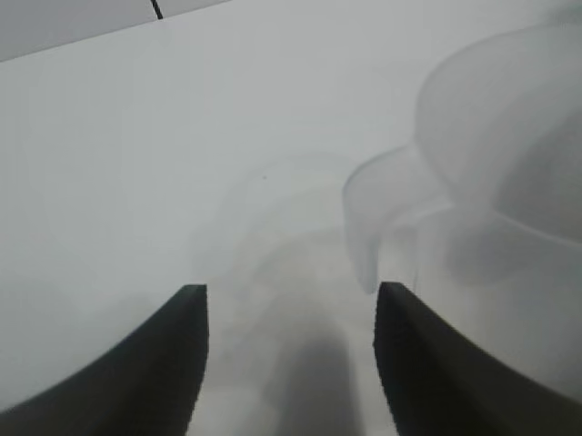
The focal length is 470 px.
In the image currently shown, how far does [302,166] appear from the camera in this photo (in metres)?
0.22

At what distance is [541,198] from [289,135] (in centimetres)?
11.6

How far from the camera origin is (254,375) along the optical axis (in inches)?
6.19

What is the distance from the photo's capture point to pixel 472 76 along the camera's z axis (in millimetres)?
243

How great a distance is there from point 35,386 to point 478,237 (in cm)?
17.0

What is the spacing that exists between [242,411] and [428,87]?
7.00 inches

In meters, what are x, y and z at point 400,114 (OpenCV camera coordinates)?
(0.051, -0.045, 0.231)

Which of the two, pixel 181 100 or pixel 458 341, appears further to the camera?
pixel 181 100

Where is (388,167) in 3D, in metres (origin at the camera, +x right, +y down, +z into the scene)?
(0.041, -0.017, 0.210)

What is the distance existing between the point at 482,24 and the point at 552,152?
0.11 meters

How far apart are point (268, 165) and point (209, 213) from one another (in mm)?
37

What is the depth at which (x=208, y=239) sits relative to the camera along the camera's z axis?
19.9 cm

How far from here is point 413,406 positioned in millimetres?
94

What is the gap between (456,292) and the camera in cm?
16.7

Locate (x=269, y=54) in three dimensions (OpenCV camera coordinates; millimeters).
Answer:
(-17, -93, 288)

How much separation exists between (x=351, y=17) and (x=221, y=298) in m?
0.21

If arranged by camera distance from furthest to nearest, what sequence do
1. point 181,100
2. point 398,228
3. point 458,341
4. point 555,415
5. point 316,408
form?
point 181,100 > point 398,228 > point 316,408 > point 458,341 > point 555,415

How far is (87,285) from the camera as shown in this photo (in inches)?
7.57

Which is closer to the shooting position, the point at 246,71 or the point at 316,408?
the point at 316,408

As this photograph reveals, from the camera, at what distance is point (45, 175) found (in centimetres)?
24.3

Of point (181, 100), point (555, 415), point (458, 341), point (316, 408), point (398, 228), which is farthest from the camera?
point (181, 100)

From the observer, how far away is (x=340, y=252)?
7.26 inches

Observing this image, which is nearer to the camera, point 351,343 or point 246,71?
point 351,343
